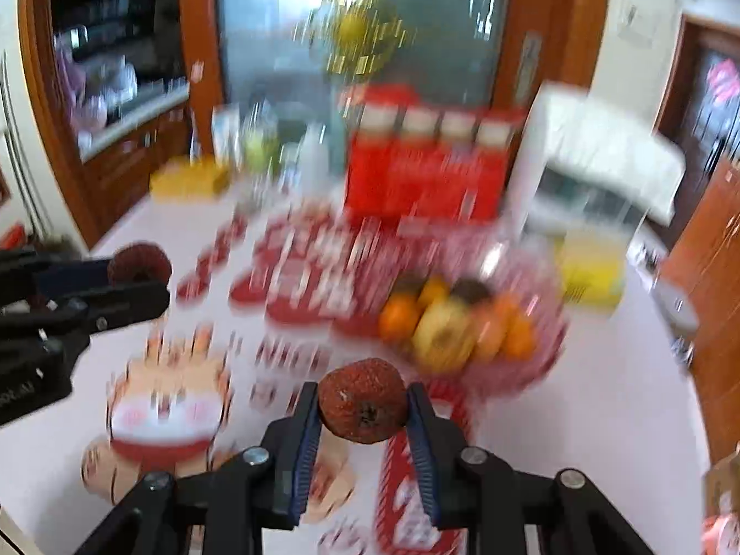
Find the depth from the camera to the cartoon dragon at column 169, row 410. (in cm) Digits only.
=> 32.9
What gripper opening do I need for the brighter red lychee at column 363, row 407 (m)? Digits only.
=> 0.030
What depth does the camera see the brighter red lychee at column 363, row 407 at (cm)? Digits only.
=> 10.4
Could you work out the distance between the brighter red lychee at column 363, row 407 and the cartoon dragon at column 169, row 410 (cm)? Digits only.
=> 32.9
